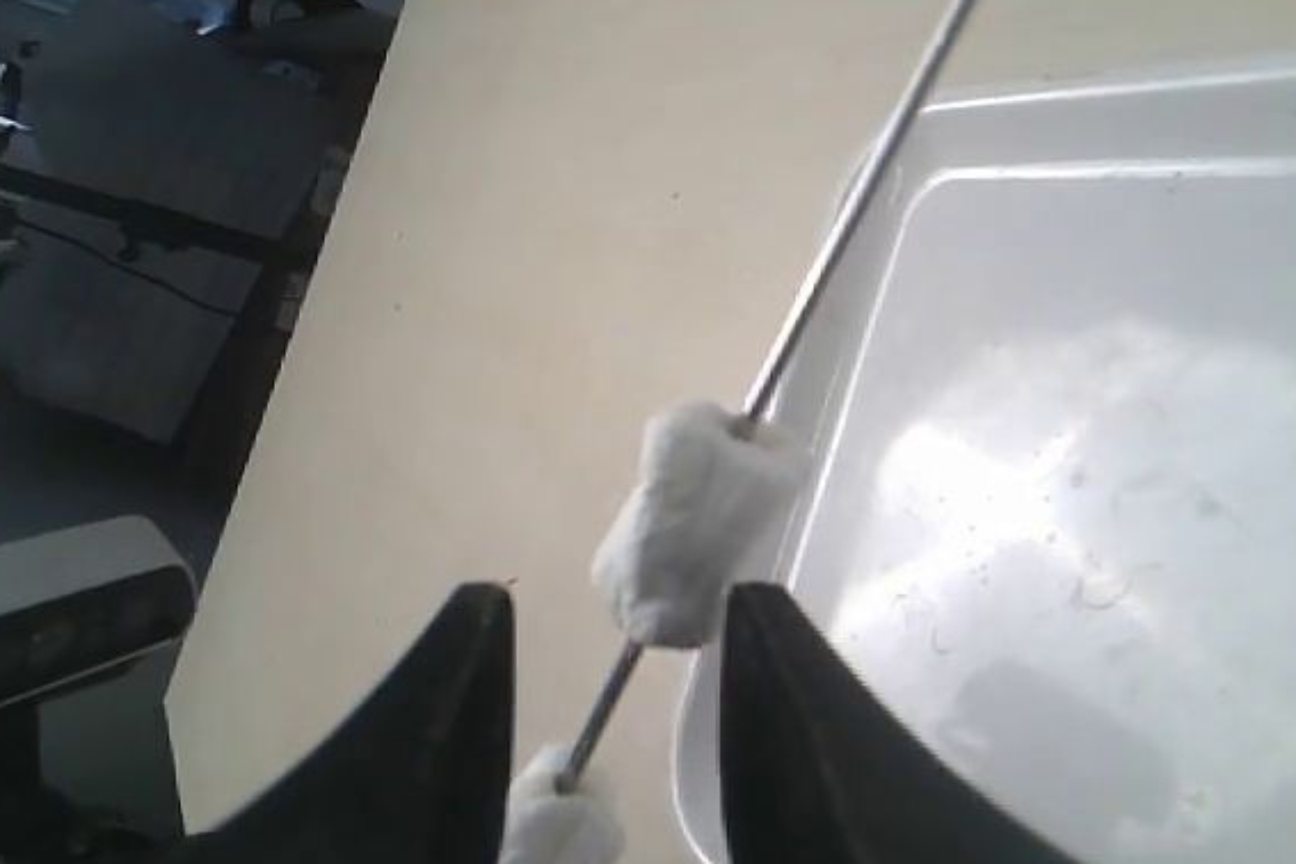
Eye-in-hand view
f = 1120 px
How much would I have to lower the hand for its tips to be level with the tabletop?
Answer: 0.116 m.
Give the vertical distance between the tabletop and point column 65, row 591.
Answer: 0.154 m.
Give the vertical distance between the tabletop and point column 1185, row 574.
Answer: 0.000 m.
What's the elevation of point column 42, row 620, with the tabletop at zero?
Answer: 0.157 m.
